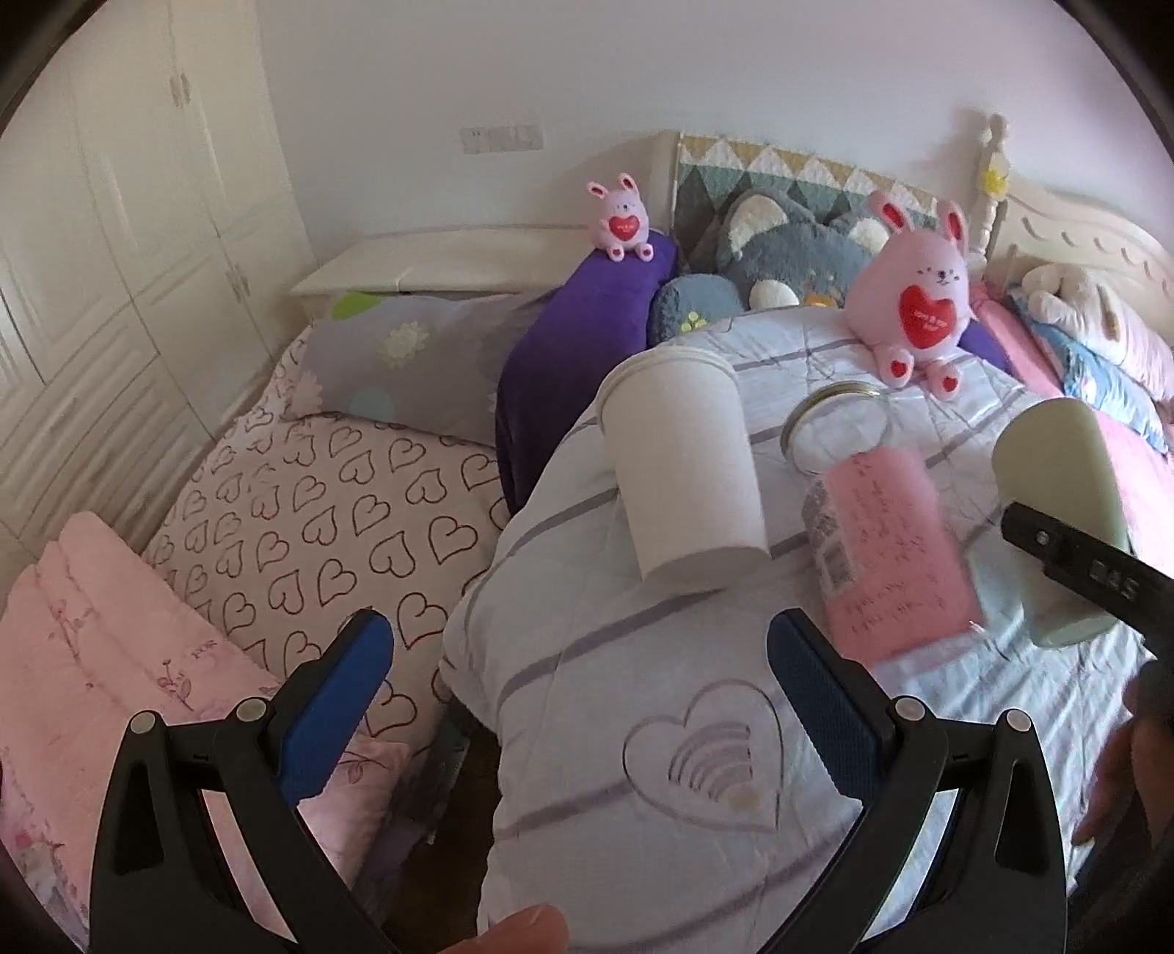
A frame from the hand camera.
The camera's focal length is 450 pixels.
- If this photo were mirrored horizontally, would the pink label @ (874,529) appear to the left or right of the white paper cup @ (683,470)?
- Left.
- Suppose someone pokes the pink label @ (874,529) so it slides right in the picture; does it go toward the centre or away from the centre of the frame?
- Away from the centre.
